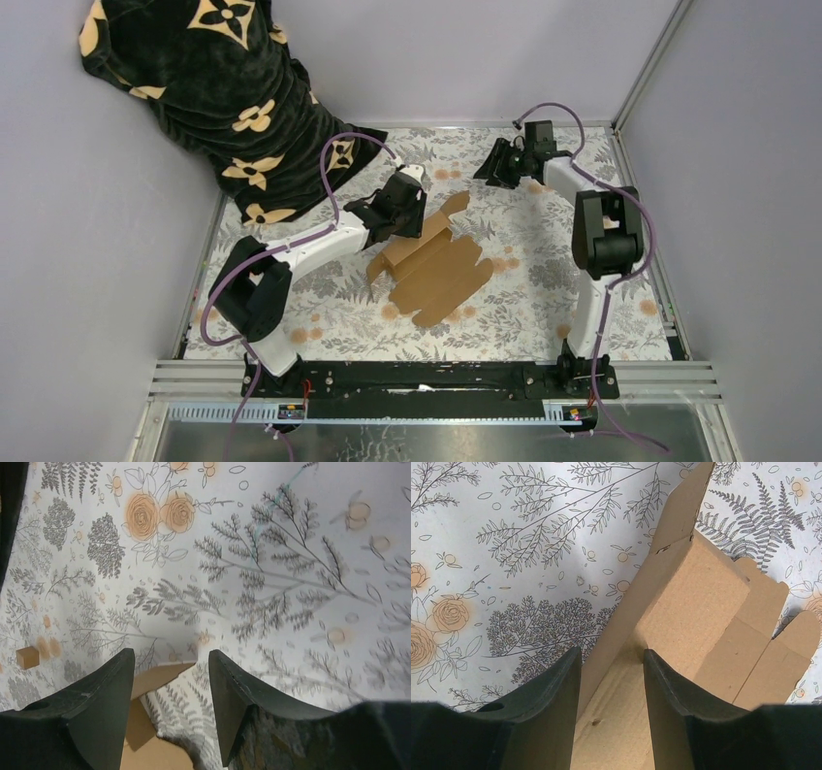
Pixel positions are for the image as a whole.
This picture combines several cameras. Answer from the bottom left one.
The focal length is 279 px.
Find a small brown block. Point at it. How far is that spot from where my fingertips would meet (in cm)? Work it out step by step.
Where the fingertips would meet: at (171, 653), depth ≈ 14.9 cm
Small brown block: at (26, 656), depth ≈ 42.5 cm
Forward = object depth − fingertip depth = 42.5 − 14.9 = 27.6 cm
Right of the fingertips ≈ -22.4 cm
Down from the fingertips ≈ 4.0 cm
Straight-line distance = √(forward² + right² + down²) = √(27.6² + (-22.4)² + 4.0²) = 35.8 cm
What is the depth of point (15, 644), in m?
0.496
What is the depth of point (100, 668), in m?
0.108
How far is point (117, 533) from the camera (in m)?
0.265
